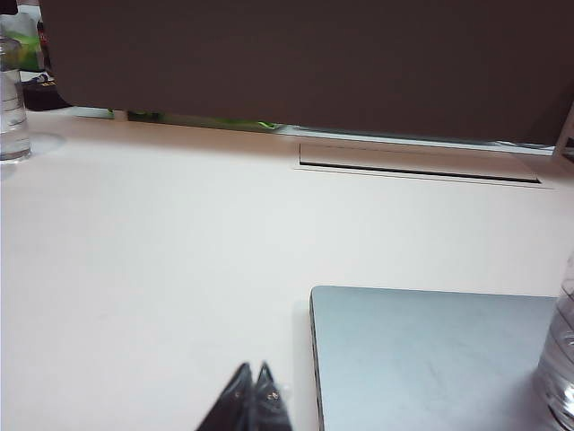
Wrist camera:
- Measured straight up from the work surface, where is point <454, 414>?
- 2.1 cm
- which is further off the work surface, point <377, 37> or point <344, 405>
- Point <377, 37>
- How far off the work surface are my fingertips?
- 15.2 cm
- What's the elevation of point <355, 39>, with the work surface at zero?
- 16.5 cm
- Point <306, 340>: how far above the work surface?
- 0.0 cm
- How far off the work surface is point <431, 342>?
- 2.1 cm
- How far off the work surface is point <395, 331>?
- 2.1 cm
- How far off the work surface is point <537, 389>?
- 2.1 cm
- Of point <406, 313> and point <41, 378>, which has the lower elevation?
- Point <41, 378>
